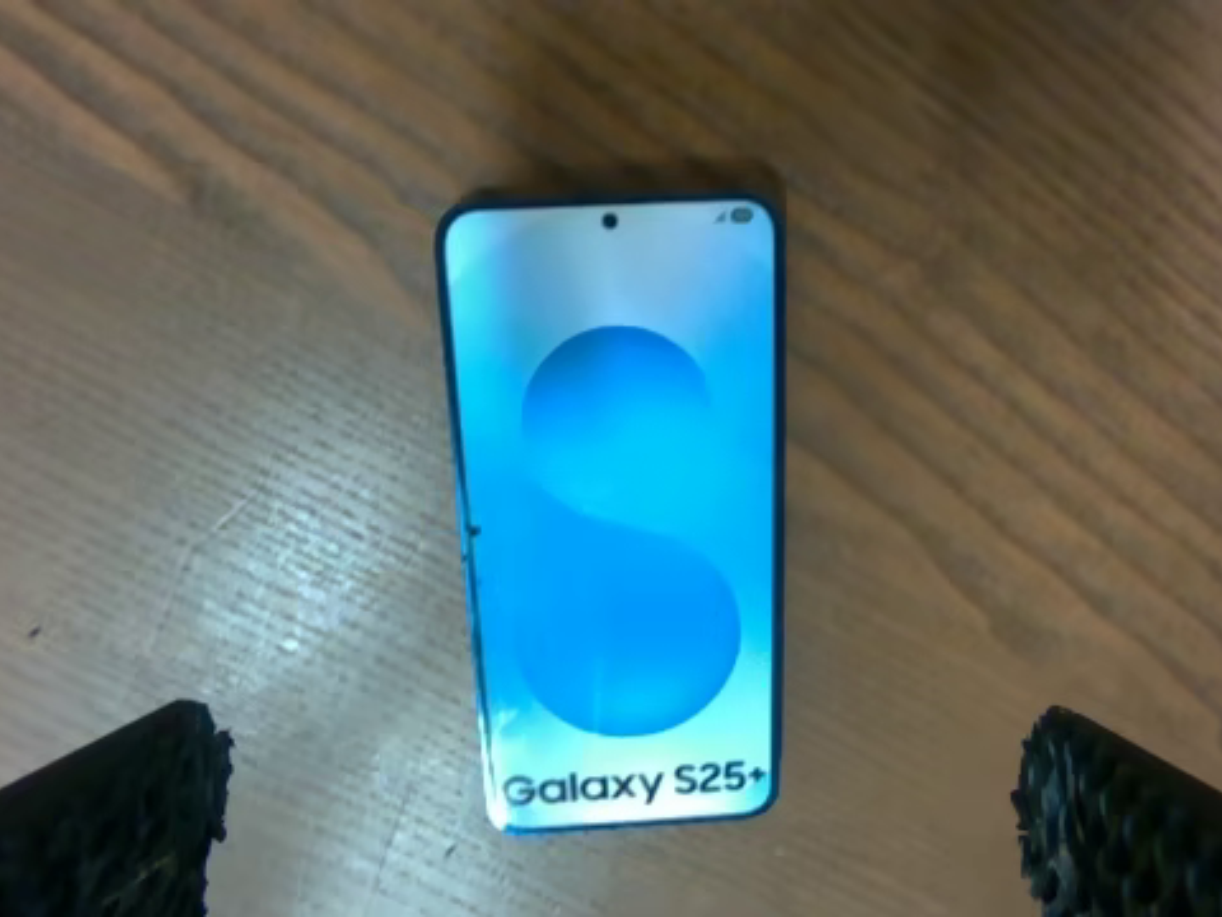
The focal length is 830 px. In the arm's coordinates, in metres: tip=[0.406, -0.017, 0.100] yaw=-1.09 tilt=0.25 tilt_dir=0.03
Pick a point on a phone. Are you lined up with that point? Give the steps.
Phone: pixel (609, 294)
Spot straight below the gripper: (577, 503)
Gap right in the picture ≈ 0.007 m
Gap up in the picture ≈ 0.048 m
Picture right, in the arm's axes = (cos(yaw), sin(yaw)) = (cos(-1.09), sin(-1.09)) = (0.462, -0.887)
Picture up, in the arm's axes = (-sin(yaw), cos(yaw)) = (0.887, 0.462)
Move = gap right * picture right + gap up * picture up = 0.007 * (0.462, -0.887) + 0.048 * (0.887, 0.462) = (0.046, 0.016) m
Goal = tip + move = (0.406, -0.017) + (0.046, 0.016) = (0.452, -0.001) m
Distance to move = sqrt(0.046^2 + 0.016^2) = 0.049 m
Lined up (within 0.02 m)? 0.049 >= 0.02, so no
